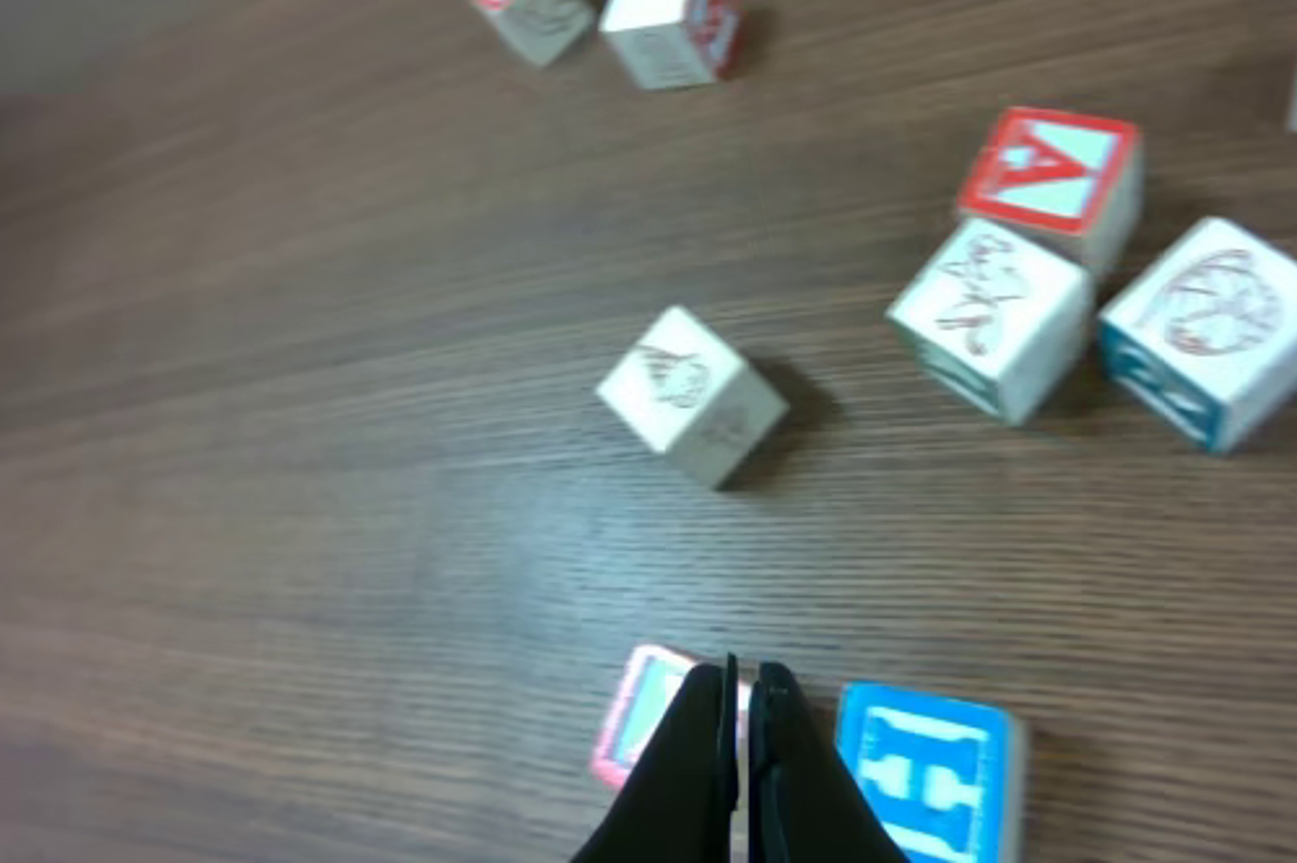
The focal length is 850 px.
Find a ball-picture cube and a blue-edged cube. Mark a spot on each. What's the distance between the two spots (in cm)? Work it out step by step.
Ball-picture cube: pixel (1225, 321), depth ≈ 15.9 cm
Blue-edged cube: pixel (937, 749), depth ≈ 14.8 cm
Gap across the image ≈ 9.6 cm
Depth gap = 15.9 − 14.8 = 1.1 cm
Total distance = √(gap across the image² + depth gap²) = √(9.6² + 1.1²) = 9.7 cm
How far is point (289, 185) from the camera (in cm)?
37.6
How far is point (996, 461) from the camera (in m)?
0.20
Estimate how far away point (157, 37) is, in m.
0.51
